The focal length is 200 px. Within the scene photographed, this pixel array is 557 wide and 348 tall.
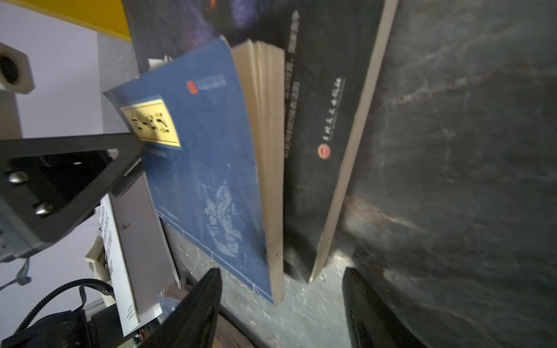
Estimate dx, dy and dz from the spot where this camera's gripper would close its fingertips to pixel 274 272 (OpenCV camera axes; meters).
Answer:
(-0.002, 0.004, 0.015)

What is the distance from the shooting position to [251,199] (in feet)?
0.323

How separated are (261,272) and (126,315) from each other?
0.865 ft

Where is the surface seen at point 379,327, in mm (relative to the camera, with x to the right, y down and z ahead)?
(31, 47, 61)

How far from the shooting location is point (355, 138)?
0.084 m

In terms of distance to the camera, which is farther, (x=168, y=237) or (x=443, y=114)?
(x=168, y=237)

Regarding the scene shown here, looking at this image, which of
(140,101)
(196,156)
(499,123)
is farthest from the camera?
(140,101)

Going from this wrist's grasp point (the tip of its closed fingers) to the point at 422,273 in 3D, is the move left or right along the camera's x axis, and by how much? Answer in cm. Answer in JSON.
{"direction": "right", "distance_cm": 6.0}

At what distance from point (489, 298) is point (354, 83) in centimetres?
8.8

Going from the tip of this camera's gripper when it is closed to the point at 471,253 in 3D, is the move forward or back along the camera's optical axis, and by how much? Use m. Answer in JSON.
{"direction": "back", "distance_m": 0.023}

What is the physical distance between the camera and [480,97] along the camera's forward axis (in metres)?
0.066

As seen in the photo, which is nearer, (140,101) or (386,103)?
(386,103)

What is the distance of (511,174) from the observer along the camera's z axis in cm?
6.4

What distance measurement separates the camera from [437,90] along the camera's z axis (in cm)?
7.3

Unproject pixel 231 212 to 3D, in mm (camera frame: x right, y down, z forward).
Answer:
(-29, 25, 116)

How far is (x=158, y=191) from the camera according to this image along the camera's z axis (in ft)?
0.646

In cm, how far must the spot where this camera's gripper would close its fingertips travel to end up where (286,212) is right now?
3.1

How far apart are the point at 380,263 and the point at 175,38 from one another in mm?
185

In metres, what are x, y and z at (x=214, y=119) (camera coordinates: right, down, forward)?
(-0.033, -0.022, 0.096)

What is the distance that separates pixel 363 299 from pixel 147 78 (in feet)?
0.513

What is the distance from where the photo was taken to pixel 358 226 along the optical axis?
0.313 feet

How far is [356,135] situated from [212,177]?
83mm

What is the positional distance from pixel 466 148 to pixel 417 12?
51mm

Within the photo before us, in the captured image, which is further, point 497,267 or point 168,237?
point 168,237

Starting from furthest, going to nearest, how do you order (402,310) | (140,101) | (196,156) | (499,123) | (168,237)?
(168,237)
(140,101)
(196,156)
(402,310)
(499,123)

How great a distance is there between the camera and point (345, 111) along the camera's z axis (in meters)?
0.079

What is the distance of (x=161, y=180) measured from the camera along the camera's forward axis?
180 millimetres
